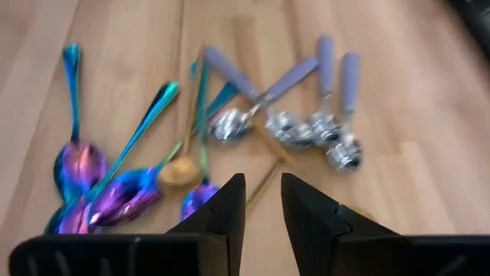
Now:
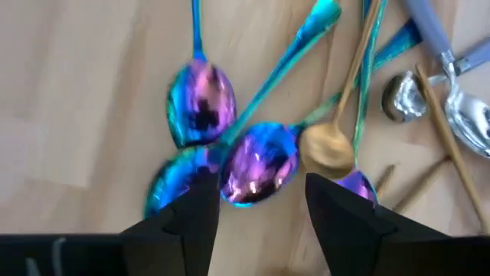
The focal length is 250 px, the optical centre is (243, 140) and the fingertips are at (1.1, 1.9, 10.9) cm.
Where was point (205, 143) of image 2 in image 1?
[84, 193]
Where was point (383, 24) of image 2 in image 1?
[210, 89]
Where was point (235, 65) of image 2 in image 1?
[111, 137]
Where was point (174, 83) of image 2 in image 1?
[58, 159]
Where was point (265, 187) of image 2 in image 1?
[120, 215]
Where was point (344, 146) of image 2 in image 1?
[189, 169]
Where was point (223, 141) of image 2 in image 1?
[97, 189]
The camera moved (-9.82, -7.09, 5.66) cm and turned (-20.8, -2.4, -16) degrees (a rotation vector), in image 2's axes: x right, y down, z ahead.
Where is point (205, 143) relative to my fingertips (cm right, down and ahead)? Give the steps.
In image 1: (84, 193)
Lens distortion: small
Without the rotation = (84, 193) rotated by (20.8, 2.4, 16) degrees = (99, 58)
Shift in x = 99 − 205 = -106 px
Pixels from centre = 99 − 243 = -144 px
Depth = (focal length × move right − pixels from centre × move ahead) ÷ shift = (250 × (-9.82) − (-144) × 5.66) ÷ (-106) = (-2455 − (-815.04)) ÷ (-106) = -1639.96 ÷ (-106) = 15.5 cm
Right of the camera = (x − centre x) × depth ÷ focal length = (205 − 243) × 15.5 ÷ 250 = -2.4 cm
Down from the camera = (y − centre y) × depth ÷ focal length = (143 − 140) × 15.5 ÷ 250 = 0.2 cm
Offset = (right, down, depth) − fingertips = (-2.4, 0.2, 15.5) − (1.1, 1.9, 10.9) = (-3.5, -1.7, 4.6) cm
Would the fingertips close on that exact spot? no
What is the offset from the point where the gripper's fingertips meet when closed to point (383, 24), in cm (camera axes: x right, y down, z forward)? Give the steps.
In image 1: (210, 89)
Lens distortion: small
Without the rotation = (210, 89) rotated by (20.8, 2.4, 16) degrees = (248, -24)
Shift in x = 248 − 383 = -135 px
Pixels from centre = 248 − 243 = 5 px
Depth = (focal length × move right − pixels from centre × move ahead) ÷ shift = (250 × (-9.82) − 5 × 5.66) ÷ (-135) = (-2455 − 28.3) ÷ (-135) = -2483.3 ÷ (-135) = 18.4 cm
Right of the camera ≈ 10.5 cm
Down from the camera ≈ -8.6 cm
Offset = (right, down, depth) − fingertips = (10.5, -8.6, 18.4) − (1.1, 1.9, 10.9) = (9.4, -10.5, 7.5) cm
Would the fingertips close on that exact spot? no
